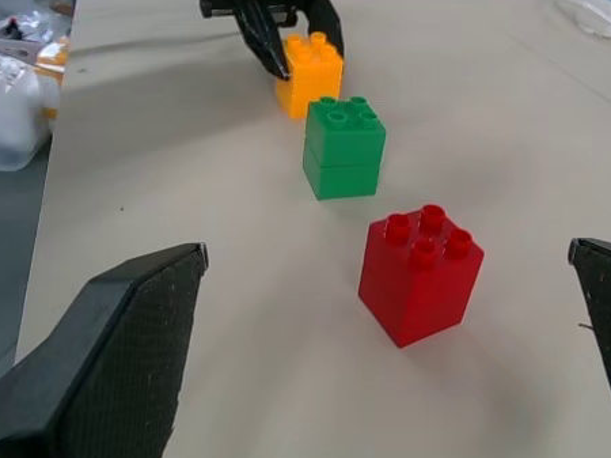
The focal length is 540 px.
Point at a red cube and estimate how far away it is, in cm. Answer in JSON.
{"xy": [421, 264], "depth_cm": 17.8}
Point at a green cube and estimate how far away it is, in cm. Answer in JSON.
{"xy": [345, 135], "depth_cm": 24.9}
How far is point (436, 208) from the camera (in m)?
0.202
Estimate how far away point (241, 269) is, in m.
0.220
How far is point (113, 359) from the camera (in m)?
0.065
